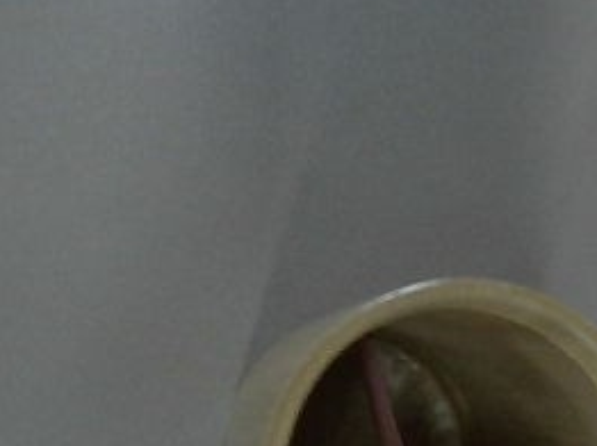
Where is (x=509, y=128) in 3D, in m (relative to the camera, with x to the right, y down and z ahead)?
(0.068, -0.030, 0.344)

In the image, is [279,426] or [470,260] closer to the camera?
[279,426]

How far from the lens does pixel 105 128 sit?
32.7 cm

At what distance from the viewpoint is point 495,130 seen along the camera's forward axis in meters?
0.34

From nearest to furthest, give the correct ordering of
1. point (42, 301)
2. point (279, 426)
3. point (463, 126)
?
point (279, 426) → point (42, 301) → point (463, 126)

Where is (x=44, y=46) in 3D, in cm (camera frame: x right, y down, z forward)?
(-7.7, -5.3, 32.8)

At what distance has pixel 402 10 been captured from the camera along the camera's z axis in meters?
0.34

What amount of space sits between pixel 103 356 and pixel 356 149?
0.334 feet

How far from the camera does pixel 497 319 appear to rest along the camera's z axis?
0.21 m

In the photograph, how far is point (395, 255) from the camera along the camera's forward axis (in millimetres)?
334

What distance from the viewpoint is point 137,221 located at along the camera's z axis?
1.065 feet

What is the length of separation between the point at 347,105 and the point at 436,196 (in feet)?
0.13

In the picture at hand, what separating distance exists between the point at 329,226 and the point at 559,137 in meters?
0.08

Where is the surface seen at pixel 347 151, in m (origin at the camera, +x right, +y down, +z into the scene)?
(0.016, -0.022, 0.336)

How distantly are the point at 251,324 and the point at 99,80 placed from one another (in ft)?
0.29

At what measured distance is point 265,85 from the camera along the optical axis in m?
0.34

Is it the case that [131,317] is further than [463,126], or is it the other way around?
[463,126]

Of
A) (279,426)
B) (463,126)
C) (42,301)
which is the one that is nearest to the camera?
(279,426)

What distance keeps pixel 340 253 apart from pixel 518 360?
10.1cm

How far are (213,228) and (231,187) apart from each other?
0.01 meters

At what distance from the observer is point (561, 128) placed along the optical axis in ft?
1.14

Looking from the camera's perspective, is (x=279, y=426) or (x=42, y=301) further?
(x=42, y=301)

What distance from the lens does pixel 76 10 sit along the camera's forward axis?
0.33 meters
